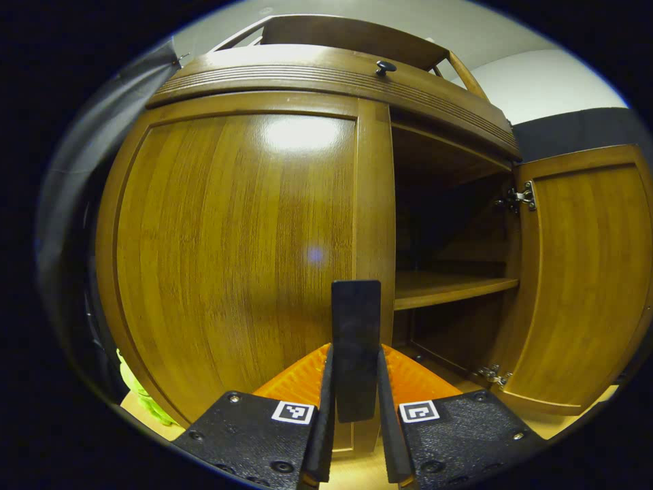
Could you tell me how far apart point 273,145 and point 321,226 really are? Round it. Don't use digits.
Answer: Three inches
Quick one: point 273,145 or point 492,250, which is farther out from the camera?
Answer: Point 492,250
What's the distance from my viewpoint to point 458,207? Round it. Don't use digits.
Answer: Sixteen inches
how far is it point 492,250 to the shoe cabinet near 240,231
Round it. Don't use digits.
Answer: Fifteen inches
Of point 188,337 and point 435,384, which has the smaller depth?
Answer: Point 435,384
